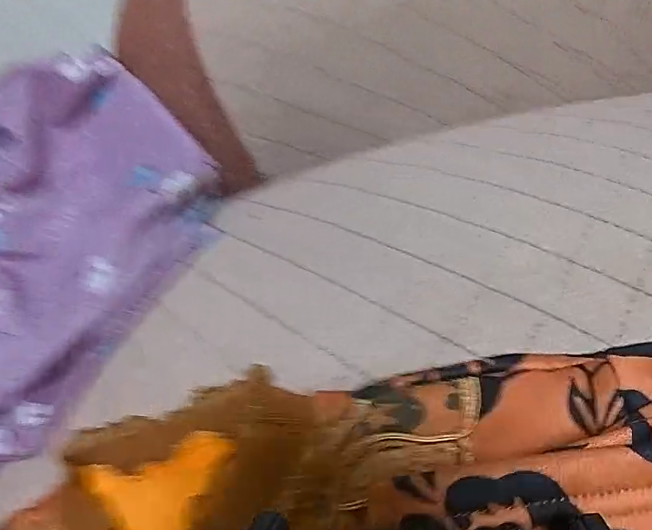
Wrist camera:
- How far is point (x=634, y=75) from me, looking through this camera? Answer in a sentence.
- Looking through the camera, point (x=634, y=75) is about 30.8 centimetres away.
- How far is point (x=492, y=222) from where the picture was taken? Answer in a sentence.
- From where the picture was taken, point (x=492, y=222) is about 26.8 centimetres away.
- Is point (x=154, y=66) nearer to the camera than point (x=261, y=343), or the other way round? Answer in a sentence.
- Of point (x=261, y=343) and point (x=154, y=66), the shallower in depth is point (x=261, y=343).
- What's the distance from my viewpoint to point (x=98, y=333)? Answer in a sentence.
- Seen from the camera, point (x=98, y=333) lies at a depth of 32.1 centimetres.
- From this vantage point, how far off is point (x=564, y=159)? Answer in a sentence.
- Point (x=564, y=159) sits 28.6 centimetres from the camera.
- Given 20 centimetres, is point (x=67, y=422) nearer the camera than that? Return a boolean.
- False
